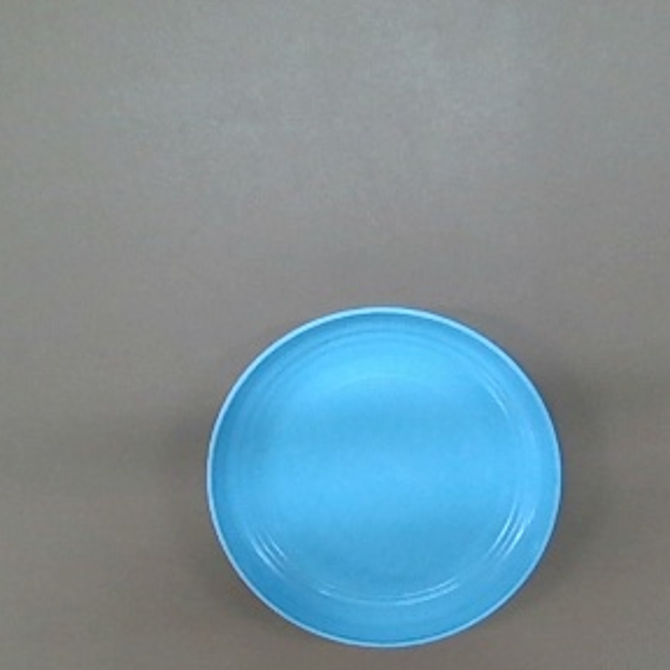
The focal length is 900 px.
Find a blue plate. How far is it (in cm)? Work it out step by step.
Position in the image: (382, 452)
Endpoints: (208, 476), (559, 476)
Size in pixels = 559 - 208 = 351 px
True size ≈ 19.6 cm
Distance from the camera = focal length · true size / size in pixels = 900 · 19.6 / 351 = 50.3 cm
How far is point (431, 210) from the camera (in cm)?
49.1
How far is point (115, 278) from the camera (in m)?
0.503
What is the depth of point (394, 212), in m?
0.492
